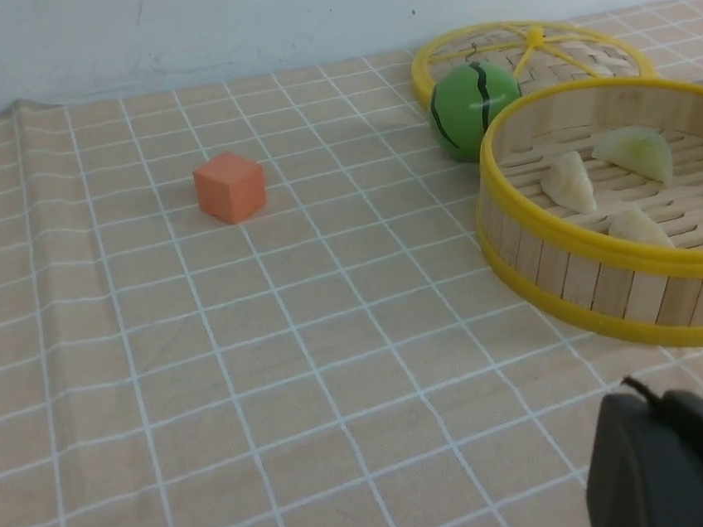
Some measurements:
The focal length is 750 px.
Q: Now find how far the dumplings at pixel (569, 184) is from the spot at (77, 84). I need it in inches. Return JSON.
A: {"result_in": 17.9}
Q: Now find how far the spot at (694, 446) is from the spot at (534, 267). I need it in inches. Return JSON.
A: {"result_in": 14.1}
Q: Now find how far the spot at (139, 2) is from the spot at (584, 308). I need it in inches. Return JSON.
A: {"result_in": 18.5}
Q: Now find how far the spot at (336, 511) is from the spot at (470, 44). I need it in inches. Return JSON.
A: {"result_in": 19.9}
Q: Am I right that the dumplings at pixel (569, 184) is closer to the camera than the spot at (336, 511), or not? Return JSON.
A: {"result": false}
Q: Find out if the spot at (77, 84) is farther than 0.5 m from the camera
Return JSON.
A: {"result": true}
